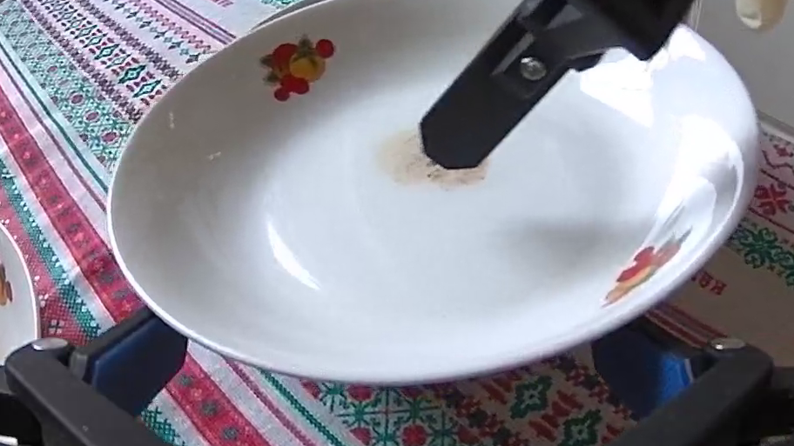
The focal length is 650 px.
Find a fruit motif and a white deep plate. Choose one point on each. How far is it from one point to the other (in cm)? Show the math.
Fruit motif: at (294, 66), depth ≈ 22.0 cm
White deep plate: at (294, 231), depth ≈ 17.6 cm
Gap in the image plane ≈ 5.2 cm
Depth gap = 22.0 - 17.6 = 4.4 cm
Distance = √(gap in the image plane² + depth gap²) = √(5.2² + 4.4²) = 6.8 cm
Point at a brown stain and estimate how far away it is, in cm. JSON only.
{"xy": [406, 164], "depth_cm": 19.3}
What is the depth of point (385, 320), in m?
0.15
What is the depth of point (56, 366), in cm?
8.5
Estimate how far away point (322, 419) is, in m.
0.17
